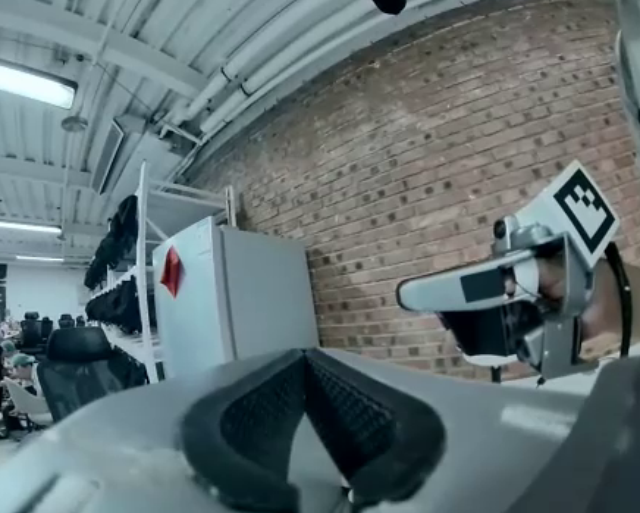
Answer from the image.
what depth is the grey cabinet @ (240, 297) at
(in meters) Digits only.
0.692
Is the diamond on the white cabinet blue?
No, it's red.
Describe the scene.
A gripper with dark, textured fingers is in the foreground of a large indoor workspace with a brick wall and a white ceiling with exposed pipes. A tall white cabinet or fridge stands beside a shelving rack holding dark items, with office chairs on the left. On the right is another grey device with a black and white square marker, with part of a person's hand or arm visible behind it.
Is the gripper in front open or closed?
Closed, with the fingertips touching.
